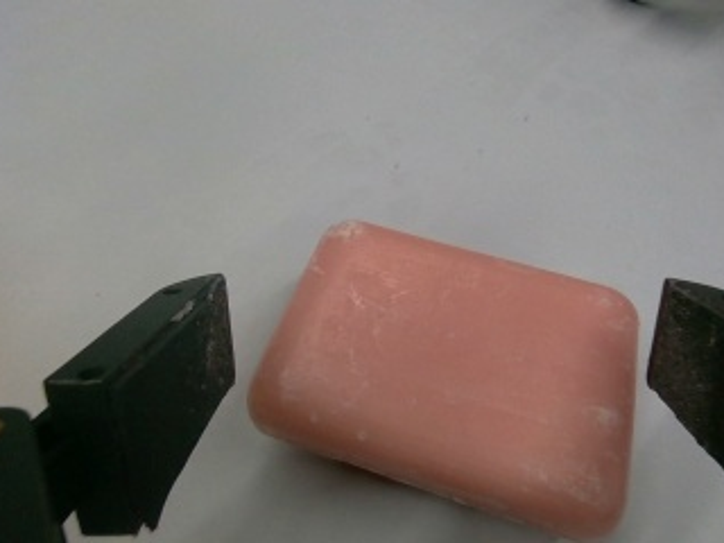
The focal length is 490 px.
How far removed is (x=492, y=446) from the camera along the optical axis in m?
0.090

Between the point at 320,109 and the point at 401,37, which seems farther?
the point at 401,37

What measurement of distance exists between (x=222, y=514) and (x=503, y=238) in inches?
4.19

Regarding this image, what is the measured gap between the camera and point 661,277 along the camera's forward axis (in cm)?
14.1

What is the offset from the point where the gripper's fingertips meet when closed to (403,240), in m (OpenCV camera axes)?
(-0.007, -0.015, 0.003)

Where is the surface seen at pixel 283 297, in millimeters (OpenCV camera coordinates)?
(-22, 7, 142)

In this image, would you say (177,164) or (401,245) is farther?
(177,164)

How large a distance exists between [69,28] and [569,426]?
0.245 metres

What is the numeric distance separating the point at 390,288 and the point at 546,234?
6.9 cm

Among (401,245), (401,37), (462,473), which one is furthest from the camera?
(401,37)

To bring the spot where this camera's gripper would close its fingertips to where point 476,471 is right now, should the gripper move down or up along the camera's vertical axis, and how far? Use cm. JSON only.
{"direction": "down", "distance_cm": 2.9}

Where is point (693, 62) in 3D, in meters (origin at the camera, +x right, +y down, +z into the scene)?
(0.137, -0.087, 0.194)

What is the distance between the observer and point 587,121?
0.177 metres

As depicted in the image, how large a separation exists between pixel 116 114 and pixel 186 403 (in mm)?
146

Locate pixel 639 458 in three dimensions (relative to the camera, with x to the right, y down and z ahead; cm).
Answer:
(6.7, 4.5, 11.5)

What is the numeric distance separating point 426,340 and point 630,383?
0.137 feet

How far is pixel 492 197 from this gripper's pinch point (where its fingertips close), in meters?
0.062

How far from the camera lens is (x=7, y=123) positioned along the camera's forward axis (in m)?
0.185

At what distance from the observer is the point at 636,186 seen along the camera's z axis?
15.9cm

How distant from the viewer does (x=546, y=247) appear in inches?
5.82

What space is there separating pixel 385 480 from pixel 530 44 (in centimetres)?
18.2

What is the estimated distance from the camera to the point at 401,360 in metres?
0.099

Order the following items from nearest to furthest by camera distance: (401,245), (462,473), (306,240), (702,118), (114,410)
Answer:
(114,410), (462,473), (401,245), (306,240), (702,118)

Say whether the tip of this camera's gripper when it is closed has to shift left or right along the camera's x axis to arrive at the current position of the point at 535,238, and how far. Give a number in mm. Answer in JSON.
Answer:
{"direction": "right", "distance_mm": 37}

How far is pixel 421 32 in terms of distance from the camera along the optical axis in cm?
20.8

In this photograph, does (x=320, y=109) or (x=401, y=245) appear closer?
(x=401, y=245)

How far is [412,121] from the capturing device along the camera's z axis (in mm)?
179
